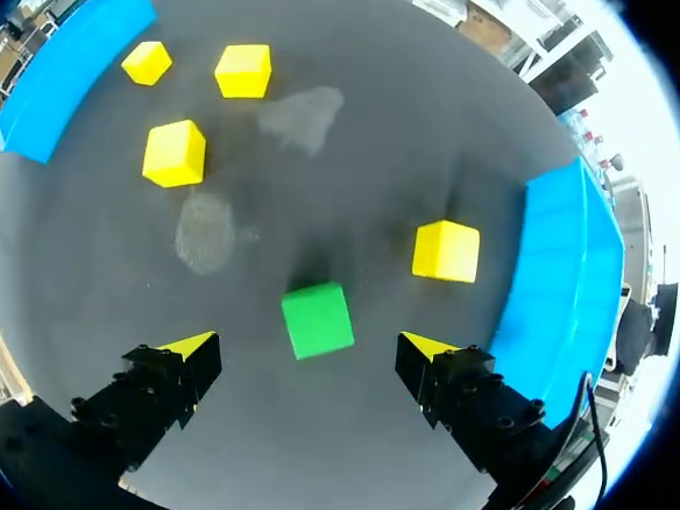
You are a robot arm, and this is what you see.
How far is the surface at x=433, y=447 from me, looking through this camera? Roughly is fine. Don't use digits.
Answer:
One hundred fifty millimetres.
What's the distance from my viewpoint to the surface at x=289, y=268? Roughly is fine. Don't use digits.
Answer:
One hundred thirty-eight millimetres.
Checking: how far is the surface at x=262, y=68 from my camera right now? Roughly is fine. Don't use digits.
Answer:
One hundred seventeen millimetres.
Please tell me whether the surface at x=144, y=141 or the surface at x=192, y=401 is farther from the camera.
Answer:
The surface at x=144, y=141.
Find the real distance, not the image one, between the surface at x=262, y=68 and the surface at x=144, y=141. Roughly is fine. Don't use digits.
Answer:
One hundred two millimetres.
